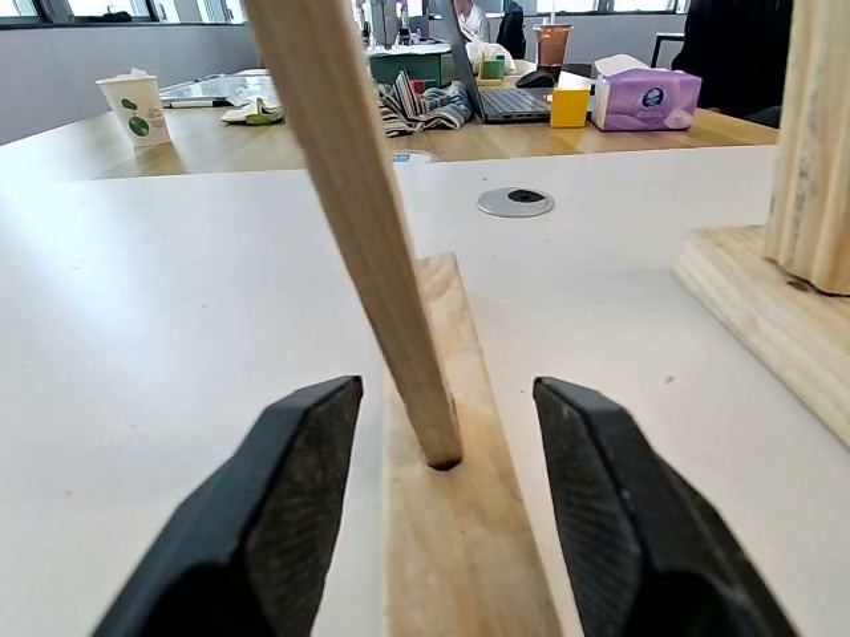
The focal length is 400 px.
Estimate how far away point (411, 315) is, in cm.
7.2
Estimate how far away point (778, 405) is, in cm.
14.3
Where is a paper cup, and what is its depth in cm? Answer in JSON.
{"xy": [137, 108], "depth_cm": 55.0}
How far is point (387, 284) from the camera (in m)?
0.07
